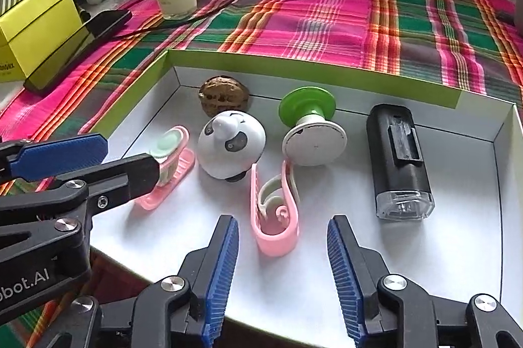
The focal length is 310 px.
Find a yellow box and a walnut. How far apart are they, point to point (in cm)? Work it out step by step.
Yellow box: at (24, 36), depth: about 28.8 cm
Walnut: at (222, 92), depth: about 18.6 cm
Offset across the image: about 32.8 cm
Depth offset = 28.8 - 18.6 = 10.2 cm
Distance = sqrt(offset across the image^2 + depth offset^2) = sqrt(32.8^2 + 10.2^2) = 34.3 cm
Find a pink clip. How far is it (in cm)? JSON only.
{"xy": [275, 212], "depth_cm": 14.3}
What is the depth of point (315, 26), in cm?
27.8
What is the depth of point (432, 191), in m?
0.15
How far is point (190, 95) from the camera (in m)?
0.23
